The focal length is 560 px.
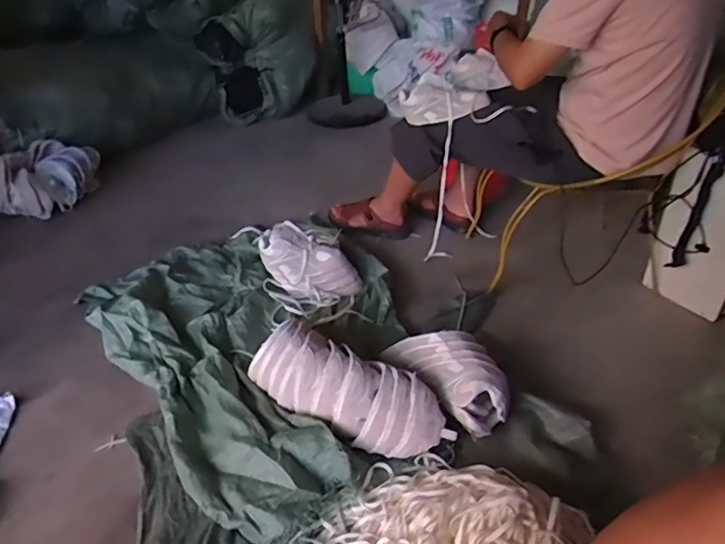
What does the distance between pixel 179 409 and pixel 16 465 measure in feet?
1.073

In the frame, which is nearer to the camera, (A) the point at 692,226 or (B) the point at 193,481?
(B) the point at 193,481

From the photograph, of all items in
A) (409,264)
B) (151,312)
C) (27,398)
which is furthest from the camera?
(409,264)

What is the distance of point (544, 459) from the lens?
3.590 ft

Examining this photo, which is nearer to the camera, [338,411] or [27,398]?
[338,411]

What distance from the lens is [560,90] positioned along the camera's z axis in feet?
5.199

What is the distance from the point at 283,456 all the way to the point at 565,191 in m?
0.982

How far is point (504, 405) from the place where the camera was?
1.107 meters

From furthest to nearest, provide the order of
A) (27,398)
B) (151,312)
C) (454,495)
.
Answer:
(151,312) → (27,398) → (454,495)

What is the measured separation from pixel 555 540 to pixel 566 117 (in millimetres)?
1115

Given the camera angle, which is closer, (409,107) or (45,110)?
(409,107)

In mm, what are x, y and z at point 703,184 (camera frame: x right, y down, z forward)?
(891, -230, 1460)

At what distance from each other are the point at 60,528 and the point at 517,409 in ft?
2.941

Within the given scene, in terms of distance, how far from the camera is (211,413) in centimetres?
116.3

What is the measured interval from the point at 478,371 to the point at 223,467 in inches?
20.57

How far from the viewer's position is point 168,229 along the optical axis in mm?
2062

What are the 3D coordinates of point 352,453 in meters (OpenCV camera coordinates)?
(-0.019, 0.348, 1.072)

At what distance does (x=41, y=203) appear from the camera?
1.975m

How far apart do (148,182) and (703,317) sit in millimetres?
2012

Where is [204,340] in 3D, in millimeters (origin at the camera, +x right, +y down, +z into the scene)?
(-389, 167, 1373)

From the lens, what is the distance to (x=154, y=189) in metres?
2.192

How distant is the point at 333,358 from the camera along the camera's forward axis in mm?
1090

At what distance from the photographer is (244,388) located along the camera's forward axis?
3.965 ft
